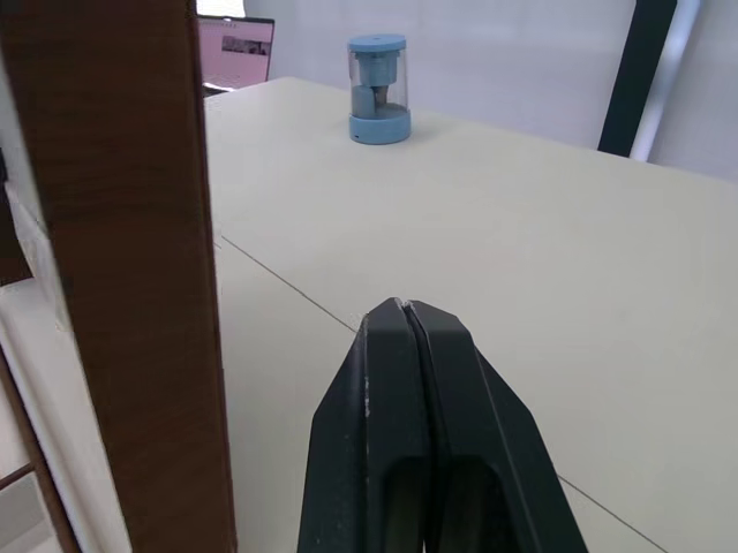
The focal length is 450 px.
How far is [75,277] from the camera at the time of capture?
0.08 m

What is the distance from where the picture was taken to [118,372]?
0.09m

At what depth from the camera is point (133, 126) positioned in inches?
2.77

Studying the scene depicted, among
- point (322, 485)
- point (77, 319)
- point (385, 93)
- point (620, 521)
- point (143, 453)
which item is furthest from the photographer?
point (385, 93)

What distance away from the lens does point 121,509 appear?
0.343 feet

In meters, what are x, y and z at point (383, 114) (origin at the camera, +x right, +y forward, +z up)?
(0.018, 0.519, 0.187)

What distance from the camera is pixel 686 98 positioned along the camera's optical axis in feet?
2.49

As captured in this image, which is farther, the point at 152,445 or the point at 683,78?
the point at 683,78

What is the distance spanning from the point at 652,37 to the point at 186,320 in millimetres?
887

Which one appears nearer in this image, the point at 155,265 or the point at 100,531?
the point at 155,265

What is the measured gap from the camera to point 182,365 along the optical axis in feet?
0.32

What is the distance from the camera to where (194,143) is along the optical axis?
0.08 m

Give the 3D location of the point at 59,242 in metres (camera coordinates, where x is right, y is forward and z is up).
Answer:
(-0.051, 0.073, 0.005)

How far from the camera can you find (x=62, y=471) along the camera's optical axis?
0.672ft

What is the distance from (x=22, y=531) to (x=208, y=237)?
0.16 meters

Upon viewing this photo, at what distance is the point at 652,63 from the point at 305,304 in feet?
2.50

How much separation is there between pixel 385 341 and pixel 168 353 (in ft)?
0.16

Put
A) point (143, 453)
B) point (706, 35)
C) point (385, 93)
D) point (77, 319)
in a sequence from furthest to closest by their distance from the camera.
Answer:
1. point (706, 35)
2. point (385, 93)
3. point (143, 453)
4. point (77, 319)

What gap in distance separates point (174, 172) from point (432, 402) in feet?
0.19

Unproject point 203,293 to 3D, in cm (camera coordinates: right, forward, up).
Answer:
(-3.4, 9.2, -0.4)

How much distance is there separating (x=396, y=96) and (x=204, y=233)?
47.7cm

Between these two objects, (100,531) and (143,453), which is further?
(100,531)

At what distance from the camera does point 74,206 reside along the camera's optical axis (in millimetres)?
72
